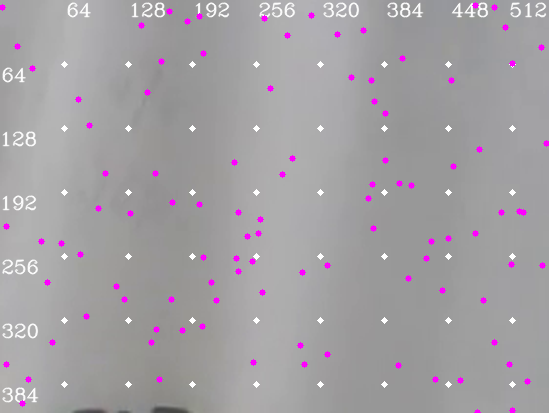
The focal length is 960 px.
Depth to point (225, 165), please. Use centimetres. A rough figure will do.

63

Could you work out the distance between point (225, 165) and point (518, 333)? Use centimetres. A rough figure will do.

24

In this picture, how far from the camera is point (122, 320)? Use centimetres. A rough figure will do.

62

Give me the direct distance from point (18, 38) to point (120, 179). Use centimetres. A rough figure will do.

11

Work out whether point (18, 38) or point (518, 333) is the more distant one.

point (518, 333)

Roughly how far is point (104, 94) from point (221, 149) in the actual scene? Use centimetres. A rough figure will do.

8

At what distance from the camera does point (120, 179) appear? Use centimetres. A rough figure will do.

62

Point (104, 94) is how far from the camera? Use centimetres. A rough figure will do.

61

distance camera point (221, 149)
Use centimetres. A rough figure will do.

63

